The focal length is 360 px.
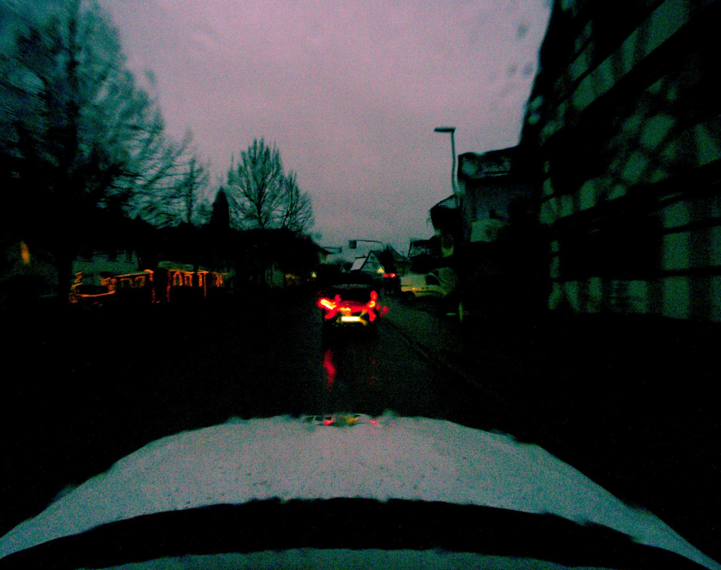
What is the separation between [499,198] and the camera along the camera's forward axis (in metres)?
20.1

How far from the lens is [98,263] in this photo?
105 feet

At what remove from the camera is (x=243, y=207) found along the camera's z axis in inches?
983

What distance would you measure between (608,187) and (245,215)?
2185cm

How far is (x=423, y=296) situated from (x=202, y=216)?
15.4 metres

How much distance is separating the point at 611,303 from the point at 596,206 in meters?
2.15

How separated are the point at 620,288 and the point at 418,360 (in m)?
4.46

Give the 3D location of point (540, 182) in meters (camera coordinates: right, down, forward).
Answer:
(5.29, -3.02, 11.26)

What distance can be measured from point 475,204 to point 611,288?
13.0 metres

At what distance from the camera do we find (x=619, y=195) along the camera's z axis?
7764mm

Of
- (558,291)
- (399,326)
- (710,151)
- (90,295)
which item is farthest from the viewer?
(90,295)

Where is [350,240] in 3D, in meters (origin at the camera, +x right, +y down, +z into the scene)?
(-1.35, -4.98, 41.43)

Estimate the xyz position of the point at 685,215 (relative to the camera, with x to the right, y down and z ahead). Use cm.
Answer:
(525, -113, 641)

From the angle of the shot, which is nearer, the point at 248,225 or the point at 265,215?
the point at 265,215

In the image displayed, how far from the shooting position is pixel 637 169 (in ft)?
23.7

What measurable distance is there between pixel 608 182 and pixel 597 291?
2357 mm

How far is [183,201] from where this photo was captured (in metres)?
14.3

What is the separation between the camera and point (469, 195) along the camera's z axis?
20482 mm

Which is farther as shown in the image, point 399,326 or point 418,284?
point 418,284

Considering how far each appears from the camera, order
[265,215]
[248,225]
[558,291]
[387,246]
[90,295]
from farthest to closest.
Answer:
1. [387,246]
2. [248,225]
3. [265,215]
4. [90,295]
5. [558,291]

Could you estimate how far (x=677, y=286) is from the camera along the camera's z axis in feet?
21.4

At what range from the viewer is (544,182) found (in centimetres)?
1092

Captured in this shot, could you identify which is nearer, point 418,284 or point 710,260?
point 710,260
